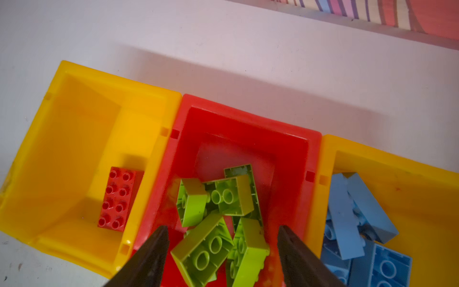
To get to the studs-up red brick at (x=125, y=179) in this view, which way must the lime green brick at (x=199, y=254) slide, left or right?
Left
Is the lego at (x=193, y=196) situated farther than 0.03 meters from the tips of the gripper's fingers, straight-line? (yes/no)
Yes
Which direction in the image, down or up, should the lego at (x=193, y=196) be moved toward the lime green brick at (x=199, y=254)?
Down
In the image, going from the studs-up red brick at (x=125, y=179) to the lime green brick at (x=199, y=254), is the direction up or down?
Down
